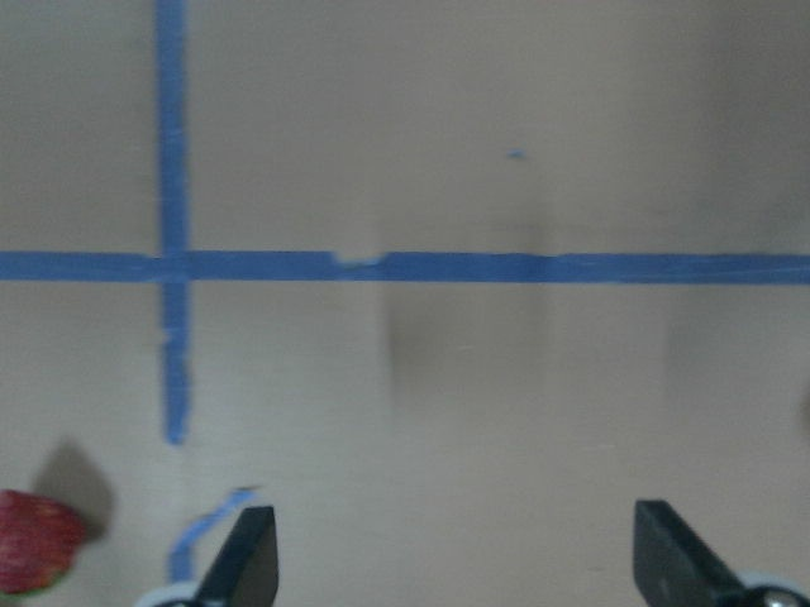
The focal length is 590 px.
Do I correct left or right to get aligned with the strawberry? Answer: Left.
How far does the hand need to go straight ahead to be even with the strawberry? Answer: Roughly 24 mm.
